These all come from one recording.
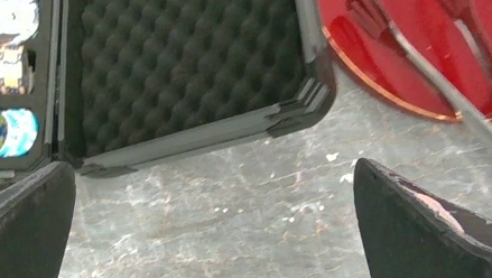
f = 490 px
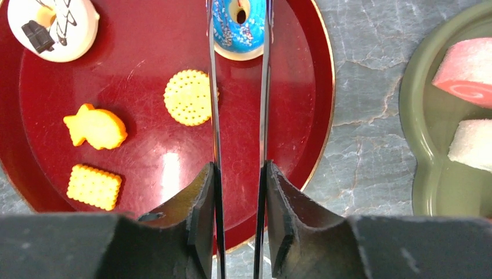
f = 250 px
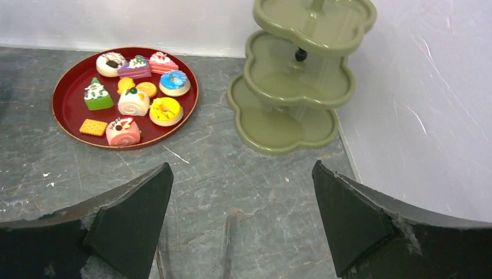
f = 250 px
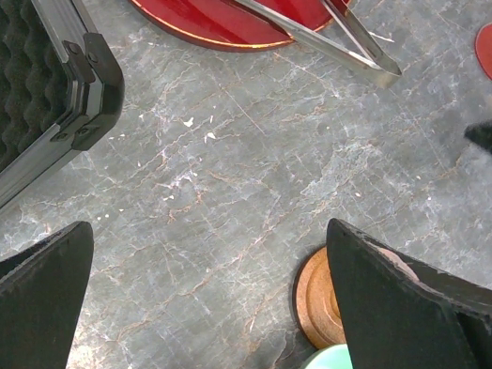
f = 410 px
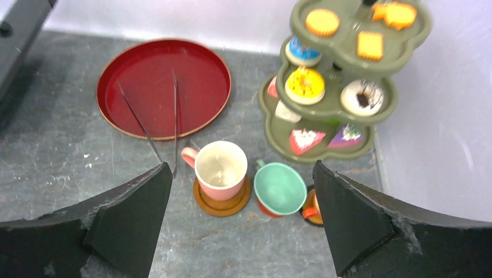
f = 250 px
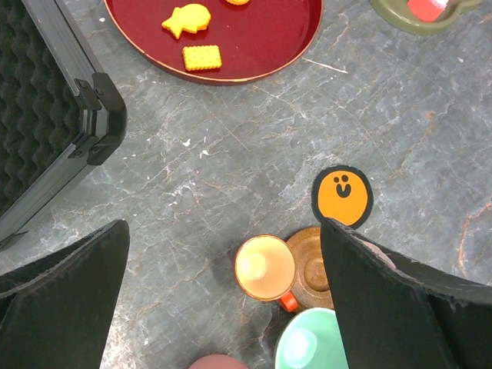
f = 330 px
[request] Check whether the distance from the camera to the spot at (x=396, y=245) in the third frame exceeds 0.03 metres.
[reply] Yes
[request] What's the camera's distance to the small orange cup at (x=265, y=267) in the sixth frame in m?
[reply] Looks like 0.333 metres.
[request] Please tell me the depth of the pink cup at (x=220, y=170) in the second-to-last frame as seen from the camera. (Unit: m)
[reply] The pink cup at (x=220, y=170) in the second-to-last frame sits about 0.465 metres away.
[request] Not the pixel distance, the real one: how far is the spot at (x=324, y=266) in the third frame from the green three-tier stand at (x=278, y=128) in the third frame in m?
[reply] It comes to 0.292 metres.
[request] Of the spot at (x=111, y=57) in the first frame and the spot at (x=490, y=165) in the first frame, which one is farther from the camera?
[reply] The spot at (x=490, y=165) in the first frame is the more distant one.
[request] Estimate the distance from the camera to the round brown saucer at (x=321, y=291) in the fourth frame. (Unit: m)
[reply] Maybe 0.379 metres.
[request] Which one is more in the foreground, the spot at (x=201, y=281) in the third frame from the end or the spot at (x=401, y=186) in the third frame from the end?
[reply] The spot at (x=201, y=281) in the third frame from the end is closer.
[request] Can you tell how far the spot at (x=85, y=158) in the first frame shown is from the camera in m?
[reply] Somewhere near 0.350 metres.
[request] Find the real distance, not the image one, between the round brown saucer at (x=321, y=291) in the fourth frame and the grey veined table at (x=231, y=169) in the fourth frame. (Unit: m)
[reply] They're about 0.141 metres apart.
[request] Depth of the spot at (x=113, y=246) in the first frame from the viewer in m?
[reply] Approximately 0.401 metres.
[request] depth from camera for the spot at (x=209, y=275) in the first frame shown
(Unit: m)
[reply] 0.411 metres.
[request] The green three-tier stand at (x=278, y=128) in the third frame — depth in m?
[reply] 0.574 metres.
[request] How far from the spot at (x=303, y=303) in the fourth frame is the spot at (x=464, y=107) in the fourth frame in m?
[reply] Somewhere around 0.290 metres.
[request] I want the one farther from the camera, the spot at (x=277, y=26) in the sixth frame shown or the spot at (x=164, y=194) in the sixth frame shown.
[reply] The spot at (x=277, y=26) in the sixth frame shown, it's more distant.
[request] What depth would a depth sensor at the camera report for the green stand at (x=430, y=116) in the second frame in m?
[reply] Maybe 0.213 metres.
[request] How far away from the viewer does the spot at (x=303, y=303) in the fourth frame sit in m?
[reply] 0.375 metres from the camera.
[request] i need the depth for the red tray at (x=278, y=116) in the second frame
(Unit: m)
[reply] The depth is 0.226 metres.
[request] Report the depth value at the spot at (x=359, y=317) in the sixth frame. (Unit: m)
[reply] I'd estimate 0.106 metres.
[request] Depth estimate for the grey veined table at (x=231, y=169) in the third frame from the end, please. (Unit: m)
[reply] About 0.394 metres.
